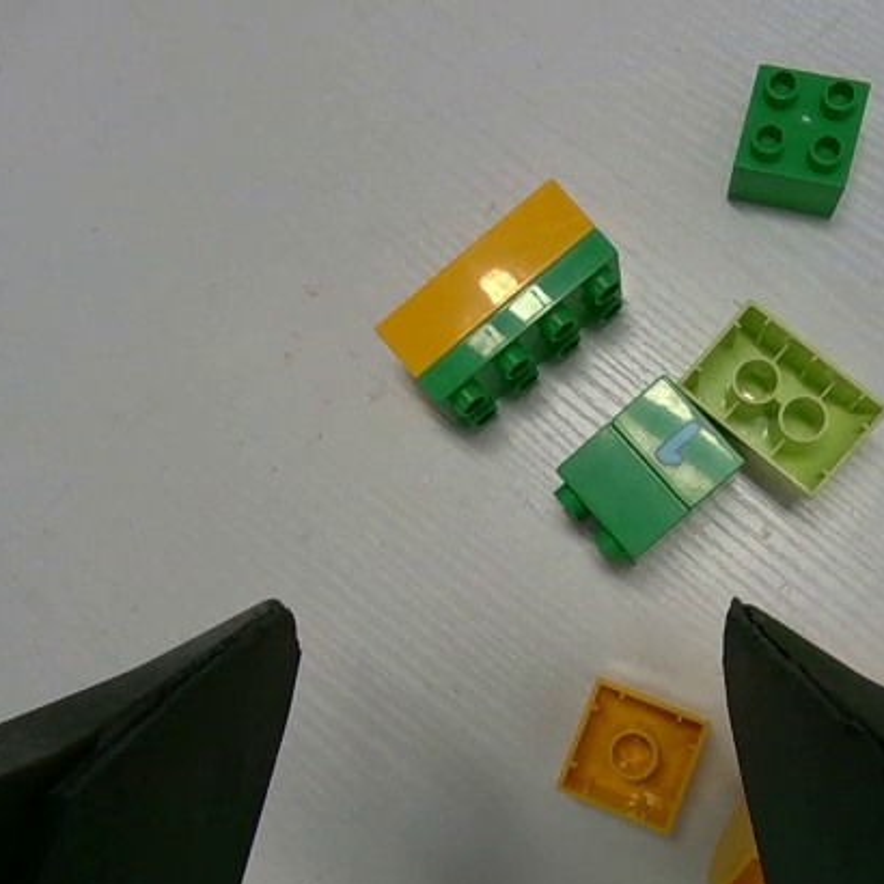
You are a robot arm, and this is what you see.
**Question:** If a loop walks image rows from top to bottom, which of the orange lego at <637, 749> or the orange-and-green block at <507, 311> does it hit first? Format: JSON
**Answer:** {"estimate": "the orange-and-green block"}

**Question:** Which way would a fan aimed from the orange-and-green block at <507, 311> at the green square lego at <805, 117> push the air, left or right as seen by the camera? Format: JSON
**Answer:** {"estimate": "right"}

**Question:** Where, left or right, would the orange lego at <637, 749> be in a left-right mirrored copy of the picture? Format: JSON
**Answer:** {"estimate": "left"}

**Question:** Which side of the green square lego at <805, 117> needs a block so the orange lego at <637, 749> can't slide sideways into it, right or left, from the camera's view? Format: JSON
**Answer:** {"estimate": "left"}

